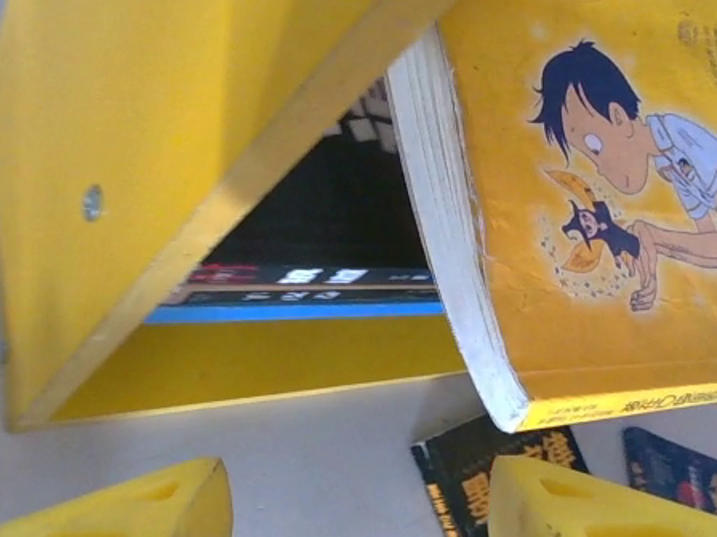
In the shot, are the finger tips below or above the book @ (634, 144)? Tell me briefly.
In the shot, the finger tips are below the book @ (634, 144).
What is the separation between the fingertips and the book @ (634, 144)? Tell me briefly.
Straight-line range from the fingertips to the book @ (634, 144): 16.1 centimeters.
